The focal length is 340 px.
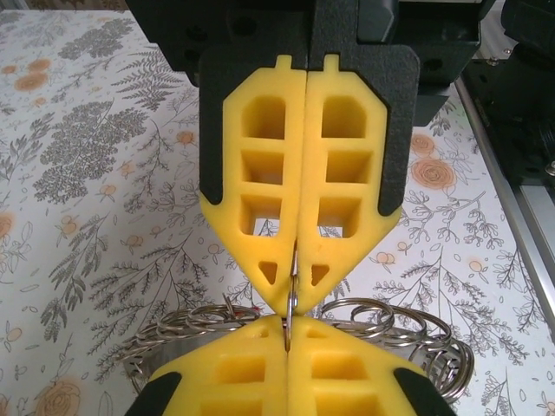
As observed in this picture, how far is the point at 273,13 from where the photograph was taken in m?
0.081

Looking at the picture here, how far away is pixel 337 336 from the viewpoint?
7.6 cm

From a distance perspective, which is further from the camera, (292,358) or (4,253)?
(4,253)

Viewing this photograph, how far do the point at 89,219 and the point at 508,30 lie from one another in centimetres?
40.8

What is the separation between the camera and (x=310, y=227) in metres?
0.084

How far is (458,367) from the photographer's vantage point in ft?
0.603

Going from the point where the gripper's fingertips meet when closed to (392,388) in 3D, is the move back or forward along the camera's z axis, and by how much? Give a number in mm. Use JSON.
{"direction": "back", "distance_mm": 36}

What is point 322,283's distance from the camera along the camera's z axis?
0.282ft

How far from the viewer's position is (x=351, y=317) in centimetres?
22.6

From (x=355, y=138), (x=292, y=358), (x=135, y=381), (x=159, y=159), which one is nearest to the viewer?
(x=292, y=358)

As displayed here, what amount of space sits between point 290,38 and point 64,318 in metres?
0.255

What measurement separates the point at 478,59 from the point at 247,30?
0.437 meters

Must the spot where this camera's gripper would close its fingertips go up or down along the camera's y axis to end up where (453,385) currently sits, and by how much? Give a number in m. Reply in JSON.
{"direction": "down", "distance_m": 0.061}

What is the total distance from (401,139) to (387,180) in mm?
10

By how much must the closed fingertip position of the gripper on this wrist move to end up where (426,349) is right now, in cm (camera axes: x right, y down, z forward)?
(7.9, 4.4, 9.3)

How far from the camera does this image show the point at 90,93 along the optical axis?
41.4 centimetres

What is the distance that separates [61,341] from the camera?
230mm

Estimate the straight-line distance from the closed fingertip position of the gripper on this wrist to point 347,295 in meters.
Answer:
0.160

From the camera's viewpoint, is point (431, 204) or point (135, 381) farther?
point (431, 204)

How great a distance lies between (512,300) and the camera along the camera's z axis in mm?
237

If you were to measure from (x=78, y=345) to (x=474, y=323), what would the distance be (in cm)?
27.1

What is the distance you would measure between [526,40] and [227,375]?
0.357 meters

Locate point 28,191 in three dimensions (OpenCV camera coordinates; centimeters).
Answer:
(-23.9, -1.6, 31.6)

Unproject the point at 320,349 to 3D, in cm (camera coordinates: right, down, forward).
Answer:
(0.8, 3.0, 7.1)

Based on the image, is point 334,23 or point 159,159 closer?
point 334,23

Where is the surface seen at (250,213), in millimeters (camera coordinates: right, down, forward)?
(-8, 1, 94)

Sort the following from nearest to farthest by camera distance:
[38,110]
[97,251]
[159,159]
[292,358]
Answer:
1. [292,358]
2. [97,251]
3. [159,159]
4. [38,110]
